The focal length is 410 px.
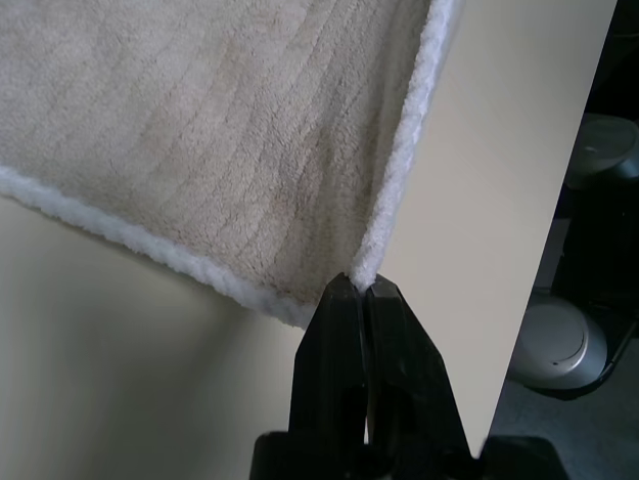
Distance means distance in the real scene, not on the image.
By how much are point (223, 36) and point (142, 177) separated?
0.08 metres

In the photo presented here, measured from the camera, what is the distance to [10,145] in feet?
0.58

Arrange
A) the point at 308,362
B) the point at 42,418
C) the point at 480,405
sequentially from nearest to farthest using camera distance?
the point at 308,362 < the point at 42,418 < the point at 480,405

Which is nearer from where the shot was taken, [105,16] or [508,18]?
[105,16]

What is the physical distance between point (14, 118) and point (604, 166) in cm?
54.5

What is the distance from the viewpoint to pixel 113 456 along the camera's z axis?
168mm

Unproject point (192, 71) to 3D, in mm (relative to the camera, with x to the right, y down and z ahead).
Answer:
(-62, -83, 198)

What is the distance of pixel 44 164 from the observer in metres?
0.18

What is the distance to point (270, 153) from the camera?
190mm

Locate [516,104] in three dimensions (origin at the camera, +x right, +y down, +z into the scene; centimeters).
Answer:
(13.0, -8.9, 26.4)

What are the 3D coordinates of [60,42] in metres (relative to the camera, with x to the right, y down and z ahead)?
(-0.120, -0.092, 0.187)

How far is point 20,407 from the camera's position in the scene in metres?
0.16

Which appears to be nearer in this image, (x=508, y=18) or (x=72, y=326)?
(x=72, y=326)

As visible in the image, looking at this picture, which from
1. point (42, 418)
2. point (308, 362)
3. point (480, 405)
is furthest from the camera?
point (480, 405)

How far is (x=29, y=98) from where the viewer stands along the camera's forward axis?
7.17 inches

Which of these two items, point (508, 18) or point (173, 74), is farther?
point (508, 18)

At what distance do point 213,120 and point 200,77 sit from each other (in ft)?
0.08

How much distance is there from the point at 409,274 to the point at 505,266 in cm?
6.7

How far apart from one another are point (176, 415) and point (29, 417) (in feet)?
0.18

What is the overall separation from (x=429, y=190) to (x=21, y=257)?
0.669 ft

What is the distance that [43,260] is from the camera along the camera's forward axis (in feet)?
0.56

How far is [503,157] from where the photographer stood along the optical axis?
0.838 ft

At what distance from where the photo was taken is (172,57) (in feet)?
0.65
